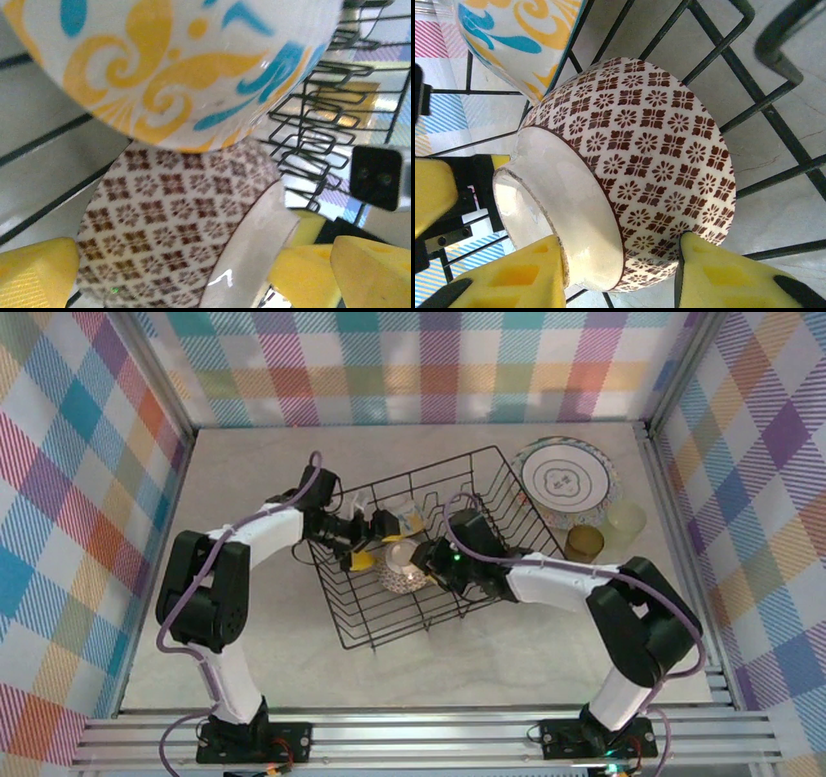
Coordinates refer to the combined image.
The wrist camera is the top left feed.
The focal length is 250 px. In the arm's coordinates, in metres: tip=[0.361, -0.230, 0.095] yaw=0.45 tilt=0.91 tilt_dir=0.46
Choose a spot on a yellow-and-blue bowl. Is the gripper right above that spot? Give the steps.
Yellow-and-blue bowl: pixel (181, 64)
Spot straight below the gripper: (93, 184)
Error right in the picture ~ -0.010 m (measured in the arm's xy plane; from this camera angle, the point appears right of the landing spot)
Error up in the picture ~ 0.066 m
Picture right, in the arm's axes = (cos(yaw), sin(yaw)) = (cos(0.45), sin(0.45)) = (0.900, 0.435)
Picture up, in the arm's axes = (-sin(yaw), cos(yaw)) = (-0.435, 0.900)
Move = error right * picture right + error up * picture up = -0.010 * (0.900, 0.435) + 0.066 * (-0.435, 0.900) = (-0.038, 0.055) m
Goal = tip + move = (0.361, -0.230) + (-0.038, 0.055) = (0.323, -0.175) m
Length of the move = sqrt((-0.038)**2 + 0.055**2) = 0.067 m
Lined up (within 0.02 m)? 0.067 >= 0.02, so no
